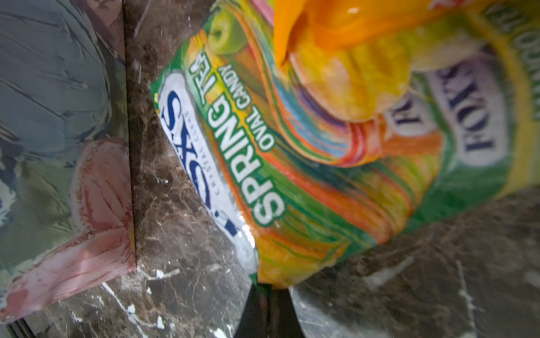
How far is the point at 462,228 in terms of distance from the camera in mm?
72

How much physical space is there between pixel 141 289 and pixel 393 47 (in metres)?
0.223

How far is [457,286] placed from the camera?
7.3 centimetres

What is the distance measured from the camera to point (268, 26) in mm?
69

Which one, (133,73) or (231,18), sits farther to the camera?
(133,73)

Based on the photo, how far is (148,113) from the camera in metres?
0.144

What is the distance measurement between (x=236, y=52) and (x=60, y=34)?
106 mm

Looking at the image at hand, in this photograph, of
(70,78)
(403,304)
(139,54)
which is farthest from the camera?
(139,54)

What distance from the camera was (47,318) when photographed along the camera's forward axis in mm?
259

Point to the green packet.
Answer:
(292,175)

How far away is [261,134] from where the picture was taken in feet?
0.225

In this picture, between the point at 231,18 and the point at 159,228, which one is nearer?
the point at 231,18

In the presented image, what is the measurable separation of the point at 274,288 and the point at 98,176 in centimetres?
12.9

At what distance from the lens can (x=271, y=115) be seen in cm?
6.8

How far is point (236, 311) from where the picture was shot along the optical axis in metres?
0.120

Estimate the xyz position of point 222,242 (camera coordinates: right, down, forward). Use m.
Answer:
(-0.030, 0.045, 0.121)

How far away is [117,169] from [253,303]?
137mm

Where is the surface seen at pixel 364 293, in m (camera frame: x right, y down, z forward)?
(0.044, 0.055, 0.087)
